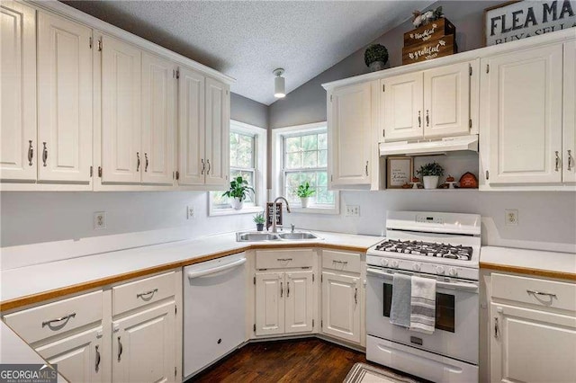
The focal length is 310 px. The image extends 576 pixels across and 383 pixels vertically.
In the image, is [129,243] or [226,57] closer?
[129,243]

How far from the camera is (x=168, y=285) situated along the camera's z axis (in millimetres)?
2002

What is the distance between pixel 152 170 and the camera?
227 cm

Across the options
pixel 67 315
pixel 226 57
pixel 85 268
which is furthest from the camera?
pixel 226 57

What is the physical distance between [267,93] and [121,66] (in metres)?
1.81

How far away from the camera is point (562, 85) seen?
2.05m

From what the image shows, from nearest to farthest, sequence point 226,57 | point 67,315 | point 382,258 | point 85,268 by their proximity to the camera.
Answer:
point 67,315
point 85,268
point 382,258
point 226,57

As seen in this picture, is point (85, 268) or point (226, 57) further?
point (226, 57)

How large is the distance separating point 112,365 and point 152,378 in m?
0.30

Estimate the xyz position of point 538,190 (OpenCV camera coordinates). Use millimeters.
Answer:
(1735, -9, 2135)

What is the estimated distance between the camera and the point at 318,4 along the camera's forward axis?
2473mm

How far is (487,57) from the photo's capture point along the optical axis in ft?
7.56

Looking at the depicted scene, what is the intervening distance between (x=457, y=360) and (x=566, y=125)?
68.6 inches

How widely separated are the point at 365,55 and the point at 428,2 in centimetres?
70

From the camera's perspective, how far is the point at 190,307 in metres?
2.14

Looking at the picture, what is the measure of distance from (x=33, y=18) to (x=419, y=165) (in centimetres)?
294

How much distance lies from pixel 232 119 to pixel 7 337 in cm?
271

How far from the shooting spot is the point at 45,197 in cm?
196

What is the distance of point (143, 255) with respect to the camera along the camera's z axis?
219 centimetres

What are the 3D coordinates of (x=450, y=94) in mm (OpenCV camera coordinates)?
(1284, -765, 2438)

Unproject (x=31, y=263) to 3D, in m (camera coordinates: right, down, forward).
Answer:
(-1.58, 0.45, 1.90)

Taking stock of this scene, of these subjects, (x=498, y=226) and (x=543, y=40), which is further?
(x=498, y=226)

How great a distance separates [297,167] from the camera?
3.80 metres
